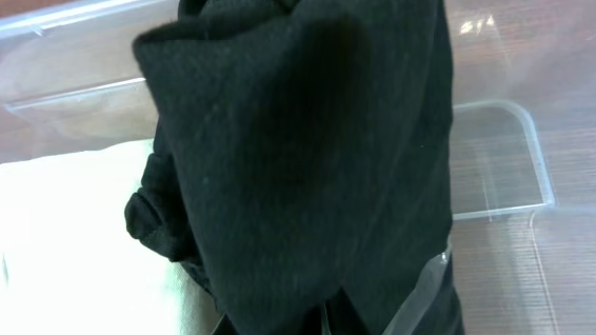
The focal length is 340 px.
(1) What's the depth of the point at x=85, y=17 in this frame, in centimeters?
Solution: about 11.7 cm
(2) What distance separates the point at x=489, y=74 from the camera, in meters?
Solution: about 0.223 m
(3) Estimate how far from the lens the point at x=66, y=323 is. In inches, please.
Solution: about 6.2 in
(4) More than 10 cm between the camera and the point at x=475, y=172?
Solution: yes
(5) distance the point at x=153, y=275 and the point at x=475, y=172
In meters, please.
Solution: about 0.192 m
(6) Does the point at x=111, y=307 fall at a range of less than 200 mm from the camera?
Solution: yes
